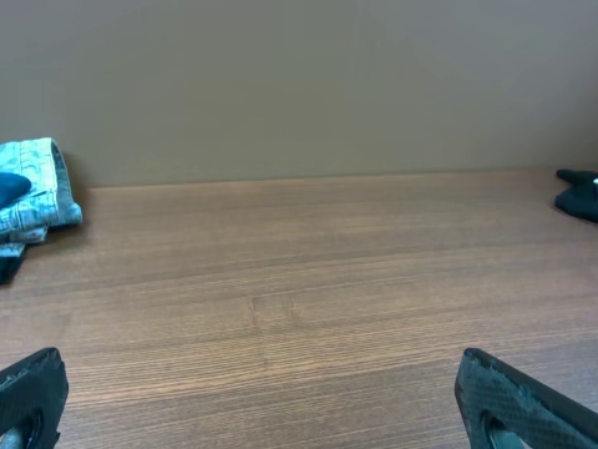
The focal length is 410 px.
Question: Is it the point at 29,183 or the point at 272,116 that's farther from the camera?
Answer: The point at 272,116

Question: Quick one: depth of the point at 404,278?
Answer: Roughly 43.4 centimetres

Question: Can you tell if the point at 14,293 is more than 21 centimetres away from the camera?
Answer: Yes

